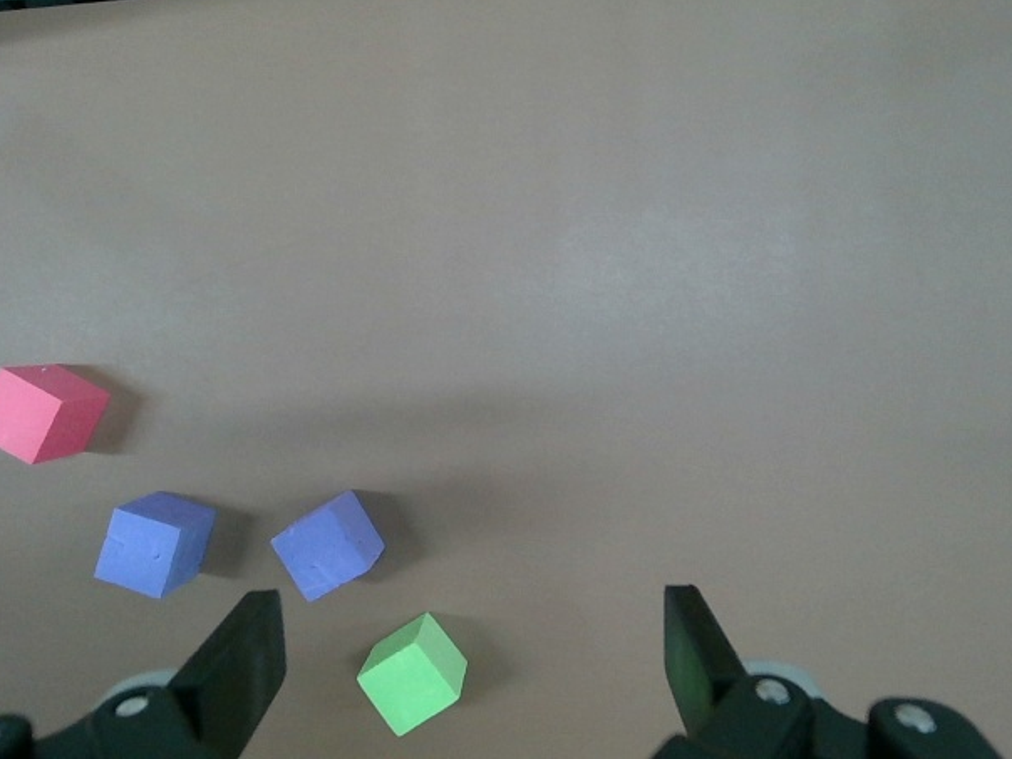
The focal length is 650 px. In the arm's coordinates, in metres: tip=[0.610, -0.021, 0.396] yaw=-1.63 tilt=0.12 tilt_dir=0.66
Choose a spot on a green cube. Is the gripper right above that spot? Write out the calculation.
Green cube: pixel (411, 676)
Going straight down, the gripper lands at: (537, 415)
Gap right in the image ≈ -0.101 m
Gap up in the image ≈ -0.201 m
Image right, in the arm's axes = (cos(yaw), sin(yaw)) = (cos(-1.63), sin(-1.63)) = (-0.059, -0.998)
Image up, in the arm's axes = (-sin(yaw), cos(yaw)) = (0.998, -0.059)
Move = gap right × image right + gap up × image up = -0.101 × (-0.059, -0.998) + (-0.201) × (0.998, -0.059) = (-0.195, 0.113) m
Target = tip + move = (0.610, -0.021) + (-0.195, 0.113) = (0.415, 0.092) m
Distance to move = √((-0.195)² + 0.113²) = 0.225 m
Lined up (within 0.02 m)? 0.225 ≥ 0.02, so no
